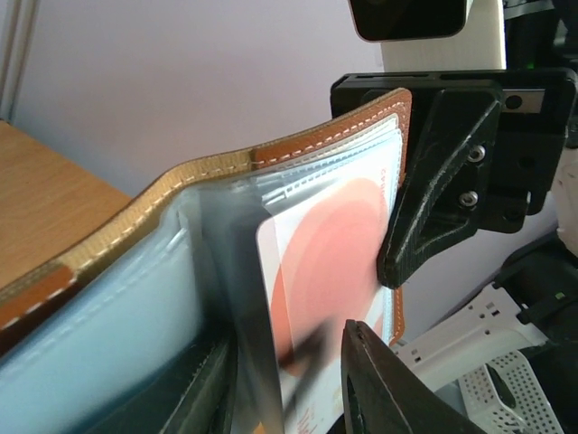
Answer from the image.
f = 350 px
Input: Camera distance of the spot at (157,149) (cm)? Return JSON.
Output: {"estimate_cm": 67.4}
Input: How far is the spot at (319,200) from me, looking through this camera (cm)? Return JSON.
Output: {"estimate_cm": 8.3}
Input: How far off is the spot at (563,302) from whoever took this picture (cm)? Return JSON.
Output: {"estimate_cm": 34.3}
